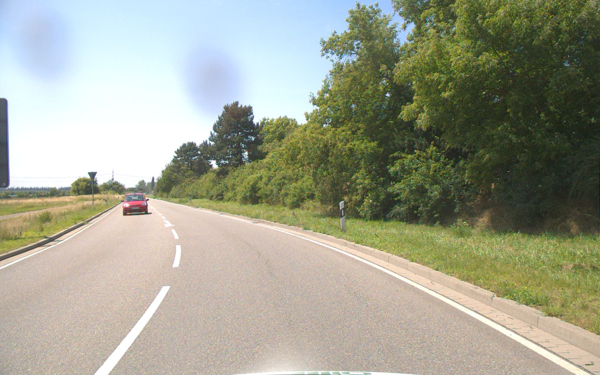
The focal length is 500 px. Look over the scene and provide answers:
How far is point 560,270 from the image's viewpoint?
812cm

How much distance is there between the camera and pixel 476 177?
17.1m

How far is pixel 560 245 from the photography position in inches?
436

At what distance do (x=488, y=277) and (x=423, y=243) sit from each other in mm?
4298

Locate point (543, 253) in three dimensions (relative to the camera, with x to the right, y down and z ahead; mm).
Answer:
(4668, 1295, 9874)

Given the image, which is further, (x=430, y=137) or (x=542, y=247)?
(x=430, y=137)

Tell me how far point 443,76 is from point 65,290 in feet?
40.0

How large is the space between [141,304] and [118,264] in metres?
4.23

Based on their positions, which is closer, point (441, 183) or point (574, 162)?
point (574, 162)

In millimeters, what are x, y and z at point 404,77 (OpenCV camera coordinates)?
(3148, -3213, 15960)

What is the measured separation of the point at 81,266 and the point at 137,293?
3878 millimetres

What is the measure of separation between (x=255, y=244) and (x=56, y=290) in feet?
21.0

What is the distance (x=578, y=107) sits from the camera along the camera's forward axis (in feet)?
48.6

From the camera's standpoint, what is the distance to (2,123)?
1775 centimetres

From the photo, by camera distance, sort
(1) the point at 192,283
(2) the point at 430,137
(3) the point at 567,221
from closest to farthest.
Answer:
1. (1) the point at 192,283
2. (3) the point at 567,221
3. (2) the point at 430,137

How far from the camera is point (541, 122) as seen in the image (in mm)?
15056

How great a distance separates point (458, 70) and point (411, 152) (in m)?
8.07

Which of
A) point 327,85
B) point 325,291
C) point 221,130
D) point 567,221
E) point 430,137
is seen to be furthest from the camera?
point 221,130

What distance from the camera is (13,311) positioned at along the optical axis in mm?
6871

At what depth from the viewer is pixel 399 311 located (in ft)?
21.0

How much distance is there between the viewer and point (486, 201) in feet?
59.1

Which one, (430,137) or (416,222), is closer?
(416,222)

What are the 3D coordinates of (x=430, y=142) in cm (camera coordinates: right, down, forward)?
(529, -166, 2128)
